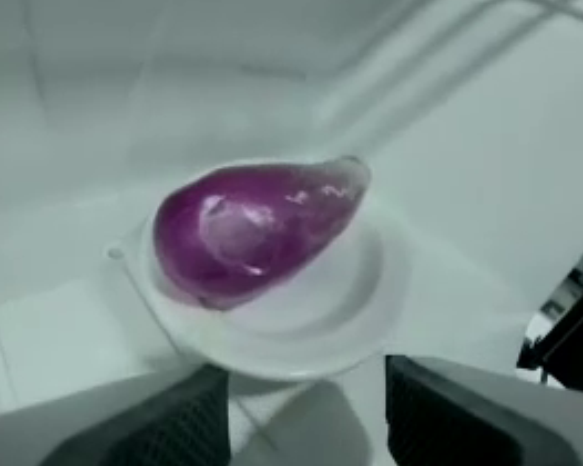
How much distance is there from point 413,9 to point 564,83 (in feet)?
0.351

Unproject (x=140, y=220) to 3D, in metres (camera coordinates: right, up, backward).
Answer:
(-0.081, 0.006, -0.173)

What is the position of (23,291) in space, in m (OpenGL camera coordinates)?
(-0.112, -0.026, -0.121)

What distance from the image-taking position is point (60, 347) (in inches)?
4.31

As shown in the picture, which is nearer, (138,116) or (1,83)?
(1,83)

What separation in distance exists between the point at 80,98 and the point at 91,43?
0.086ft

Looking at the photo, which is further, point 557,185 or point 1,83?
point 557,185

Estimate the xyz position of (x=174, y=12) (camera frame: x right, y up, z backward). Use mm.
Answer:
(-58, 105, -138)

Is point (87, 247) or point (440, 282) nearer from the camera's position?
point (87, 247)

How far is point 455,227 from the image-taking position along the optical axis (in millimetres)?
216

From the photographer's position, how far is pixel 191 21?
0.147 meters

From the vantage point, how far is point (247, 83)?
19.4 centimetres

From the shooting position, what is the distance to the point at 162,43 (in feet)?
0.477

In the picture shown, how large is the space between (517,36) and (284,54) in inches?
5.63

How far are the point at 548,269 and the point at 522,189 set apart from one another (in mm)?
55

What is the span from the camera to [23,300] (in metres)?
0.118

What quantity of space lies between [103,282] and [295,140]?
0.175 meters

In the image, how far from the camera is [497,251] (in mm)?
201

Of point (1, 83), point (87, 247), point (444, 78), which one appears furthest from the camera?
point (444, 78)

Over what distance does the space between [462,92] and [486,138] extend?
0.033 m

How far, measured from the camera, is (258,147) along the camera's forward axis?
235mm

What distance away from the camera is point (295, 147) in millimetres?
262

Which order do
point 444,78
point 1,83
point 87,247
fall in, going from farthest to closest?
1. point 444,78
2. point 87,247
3. point 1,83
